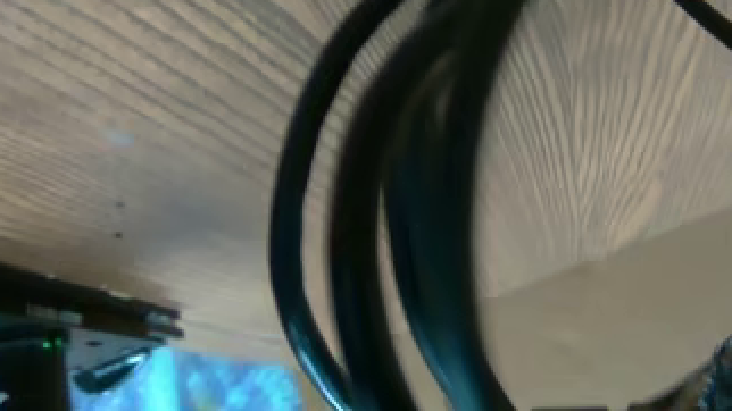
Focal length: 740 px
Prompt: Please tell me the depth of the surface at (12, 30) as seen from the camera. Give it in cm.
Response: 21.6 centimeters.

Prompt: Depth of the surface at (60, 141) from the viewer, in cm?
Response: 28.0 centimeters.

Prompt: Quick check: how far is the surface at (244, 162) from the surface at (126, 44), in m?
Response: 0.114 meters.

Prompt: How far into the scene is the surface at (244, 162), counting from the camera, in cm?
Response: 34.6 centimeters.

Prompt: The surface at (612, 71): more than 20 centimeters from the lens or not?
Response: Yes.

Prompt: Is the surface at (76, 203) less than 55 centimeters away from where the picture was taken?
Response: Yes.

